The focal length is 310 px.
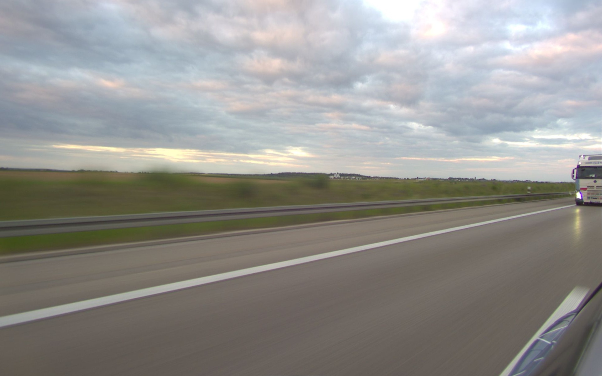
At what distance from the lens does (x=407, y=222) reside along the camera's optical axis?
1209 centimetres

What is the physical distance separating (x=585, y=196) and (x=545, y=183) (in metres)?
26.3

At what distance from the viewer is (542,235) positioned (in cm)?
908

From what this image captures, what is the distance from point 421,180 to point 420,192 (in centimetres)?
175

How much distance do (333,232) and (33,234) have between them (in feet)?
23.3

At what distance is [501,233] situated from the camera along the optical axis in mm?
9449

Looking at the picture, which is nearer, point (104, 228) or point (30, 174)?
point (104, 228)

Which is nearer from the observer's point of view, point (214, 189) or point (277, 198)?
point (214, 189)

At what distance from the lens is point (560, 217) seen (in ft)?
46.7

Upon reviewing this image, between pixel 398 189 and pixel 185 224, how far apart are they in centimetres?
1514

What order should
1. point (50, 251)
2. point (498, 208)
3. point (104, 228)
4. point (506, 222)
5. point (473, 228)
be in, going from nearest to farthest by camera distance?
point (50, 251), point (104, 228), point (473, 228), point (506, 222), point (498, 208)

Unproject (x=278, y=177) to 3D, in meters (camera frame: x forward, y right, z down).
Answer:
(15.20, -0.90, -0.34)

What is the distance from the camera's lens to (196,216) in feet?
27.2

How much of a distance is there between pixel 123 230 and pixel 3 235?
2.33 meters

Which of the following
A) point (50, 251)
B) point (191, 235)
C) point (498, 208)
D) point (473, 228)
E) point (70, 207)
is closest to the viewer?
point (50, 251)

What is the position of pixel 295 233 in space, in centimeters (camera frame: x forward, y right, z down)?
(917, -3, 140)

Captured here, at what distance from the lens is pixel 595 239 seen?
332 inches

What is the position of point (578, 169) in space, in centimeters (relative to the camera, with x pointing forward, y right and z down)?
(2464, 2231, -111)

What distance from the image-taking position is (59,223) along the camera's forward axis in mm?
6389

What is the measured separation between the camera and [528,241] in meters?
8.17

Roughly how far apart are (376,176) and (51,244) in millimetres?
16775

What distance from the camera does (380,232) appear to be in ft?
31.7

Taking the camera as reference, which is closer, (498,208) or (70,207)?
(70,207)
